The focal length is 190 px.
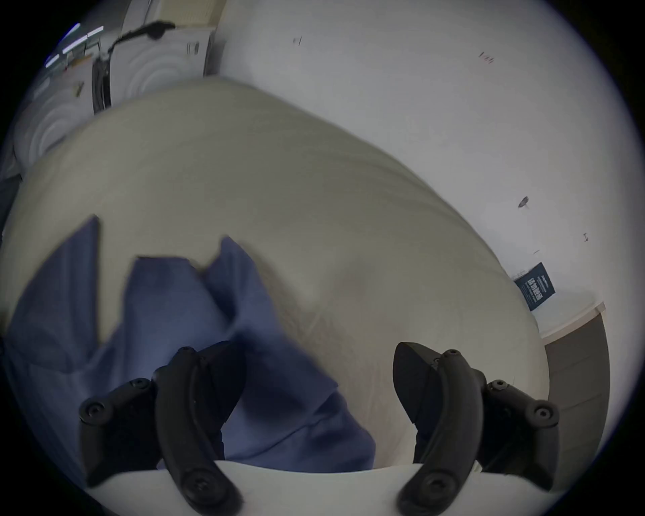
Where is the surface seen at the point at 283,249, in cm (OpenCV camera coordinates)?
(-3.5, -0.8, 16.7)

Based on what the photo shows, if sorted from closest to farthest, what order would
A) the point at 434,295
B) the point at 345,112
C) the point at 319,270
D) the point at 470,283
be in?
the point at 319,270 → the point at 434,295 → the point at 470,283 → the point at 345,112

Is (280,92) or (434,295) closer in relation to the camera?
(434,295)

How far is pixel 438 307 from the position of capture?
20.0cm

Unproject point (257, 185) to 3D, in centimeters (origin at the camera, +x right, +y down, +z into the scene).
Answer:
(-7.3, -8.2, 19.7)

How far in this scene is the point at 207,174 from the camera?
0.181m

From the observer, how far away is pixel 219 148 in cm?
21.1

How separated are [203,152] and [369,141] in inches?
15.25

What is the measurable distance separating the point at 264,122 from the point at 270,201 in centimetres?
22.9

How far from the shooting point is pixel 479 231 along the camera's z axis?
0.431 metres

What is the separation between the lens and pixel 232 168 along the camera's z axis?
0.199 meters

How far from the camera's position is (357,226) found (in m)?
0.218

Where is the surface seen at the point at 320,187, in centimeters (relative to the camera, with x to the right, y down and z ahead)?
(-0.3, -9.1, 23.3)

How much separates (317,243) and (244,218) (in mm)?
75

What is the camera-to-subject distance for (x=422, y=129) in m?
0.423

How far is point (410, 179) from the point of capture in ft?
1.226

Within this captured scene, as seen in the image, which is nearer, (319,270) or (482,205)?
(319,270)

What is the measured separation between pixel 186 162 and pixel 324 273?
21.9 centimetres

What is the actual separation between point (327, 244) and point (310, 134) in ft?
0.846

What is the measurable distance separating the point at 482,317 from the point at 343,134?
0.460 meters

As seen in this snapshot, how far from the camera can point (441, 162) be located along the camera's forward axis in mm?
446

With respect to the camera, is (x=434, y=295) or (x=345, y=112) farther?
(x=345, y=112)

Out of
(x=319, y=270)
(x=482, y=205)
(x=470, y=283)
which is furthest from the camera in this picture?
(x=482, y=205)
